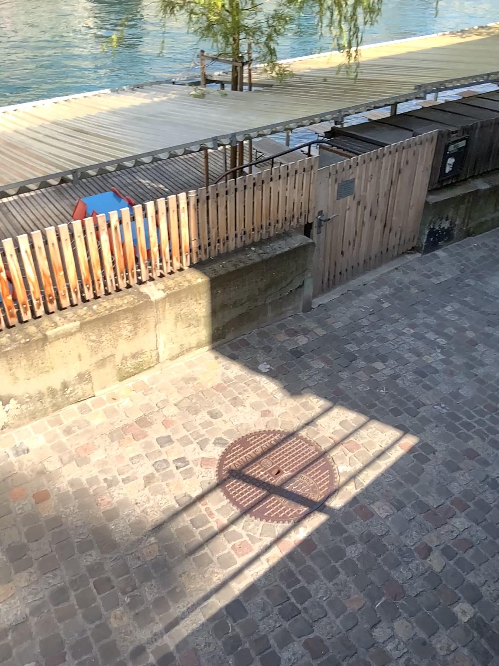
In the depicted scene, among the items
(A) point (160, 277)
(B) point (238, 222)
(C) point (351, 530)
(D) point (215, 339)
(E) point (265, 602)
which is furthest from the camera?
(D) point (215, 339)

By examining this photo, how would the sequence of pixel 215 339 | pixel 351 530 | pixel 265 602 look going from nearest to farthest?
1. pixel 265 602
2. pixel 351 530
3. pixel 215 339

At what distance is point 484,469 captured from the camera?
145 inches

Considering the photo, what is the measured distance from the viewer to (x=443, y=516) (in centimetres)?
336

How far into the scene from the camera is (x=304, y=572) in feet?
9.99

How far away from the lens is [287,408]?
410cm

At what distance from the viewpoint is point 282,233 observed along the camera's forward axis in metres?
4.57

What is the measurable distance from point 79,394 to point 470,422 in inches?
105

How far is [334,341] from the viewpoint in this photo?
4.79 m

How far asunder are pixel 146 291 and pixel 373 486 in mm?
1895

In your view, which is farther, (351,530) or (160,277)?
(160,277)

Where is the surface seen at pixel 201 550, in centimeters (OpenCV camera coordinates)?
(-25, 114, 313)

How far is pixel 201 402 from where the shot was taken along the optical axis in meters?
4.10

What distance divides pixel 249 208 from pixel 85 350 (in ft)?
5.06

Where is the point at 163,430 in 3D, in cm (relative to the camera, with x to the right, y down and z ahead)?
(-56, 64, 386)

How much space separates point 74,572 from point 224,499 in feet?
2.88

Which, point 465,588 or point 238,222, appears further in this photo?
point 238,222

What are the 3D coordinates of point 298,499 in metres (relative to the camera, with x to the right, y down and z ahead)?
(0.29, 0.97, 3.44)

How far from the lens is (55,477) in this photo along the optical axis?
3496mm

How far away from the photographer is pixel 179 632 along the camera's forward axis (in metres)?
2.76

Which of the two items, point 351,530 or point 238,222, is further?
point 238,222

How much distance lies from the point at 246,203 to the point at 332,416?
1.64 meters

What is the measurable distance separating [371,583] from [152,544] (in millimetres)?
1150
